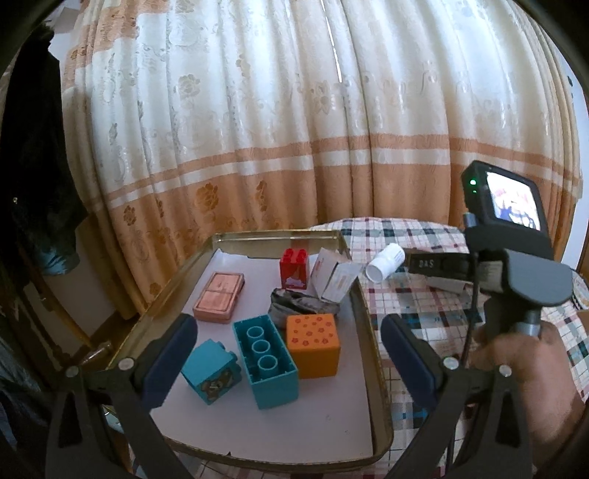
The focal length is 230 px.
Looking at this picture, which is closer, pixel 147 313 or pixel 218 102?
pixel 147 313

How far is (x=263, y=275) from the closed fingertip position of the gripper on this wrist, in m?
0.179

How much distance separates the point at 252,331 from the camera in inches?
6.47

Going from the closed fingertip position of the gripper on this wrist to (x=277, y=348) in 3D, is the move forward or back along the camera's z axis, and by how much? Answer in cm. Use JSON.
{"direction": "forward", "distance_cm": 2.3}

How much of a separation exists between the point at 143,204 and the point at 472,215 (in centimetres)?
90.8

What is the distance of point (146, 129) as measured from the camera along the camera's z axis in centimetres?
52.3

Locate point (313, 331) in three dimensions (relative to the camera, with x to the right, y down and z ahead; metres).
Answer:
(0.019, 0.060, 0.161)

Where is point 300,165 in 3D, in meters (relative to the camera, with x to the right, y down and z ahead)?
(0.029, -0.196, 0.485)

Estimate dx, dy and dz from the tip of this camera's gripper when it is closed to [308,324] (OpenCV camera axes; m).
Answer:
(0.016, 0.022, 0.038)

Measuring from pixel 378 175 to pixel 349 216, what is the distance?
4.89 inches

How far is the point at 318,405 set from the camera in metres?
0.138

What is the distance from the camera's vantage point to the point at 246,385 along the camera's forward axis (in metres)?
0.157

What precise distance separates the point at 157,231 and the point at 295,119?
0.660 meters

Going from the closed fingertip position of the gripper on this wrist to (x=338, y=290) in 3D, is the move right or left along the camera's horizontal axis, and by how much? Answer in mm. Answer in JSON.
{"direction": "right", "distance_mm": 46}

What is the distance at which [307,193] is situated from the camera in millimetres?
513

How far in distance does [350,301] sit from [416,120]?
410 mm

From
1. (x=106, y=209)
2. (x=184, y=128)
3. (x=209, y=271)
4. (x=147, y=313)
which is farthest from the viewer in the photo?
(x=106, y=209)

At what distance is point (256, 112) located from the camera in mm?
493

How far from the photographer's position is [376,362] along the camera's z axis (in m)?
0.134

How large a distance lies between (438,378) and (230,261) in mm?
312

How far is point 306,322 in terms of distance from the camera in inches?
6.76

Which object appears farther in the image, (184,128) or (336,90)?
(184,128)

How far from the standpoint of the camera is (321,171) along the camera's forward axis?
49.8 cm

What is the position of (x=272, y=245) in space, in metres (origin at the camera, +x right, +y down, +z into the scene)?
(-0.023, -0.010, 0.339)

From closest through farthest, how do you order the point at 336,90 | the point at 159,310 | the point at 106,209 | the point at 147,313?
1. the point at 147,313
2. the point at 159,310
3. the point at 336,90
4. the point at 106,209

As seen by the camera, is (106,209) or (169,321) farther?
(106,209)

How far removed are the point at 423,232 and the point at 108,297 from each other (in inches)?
59.24
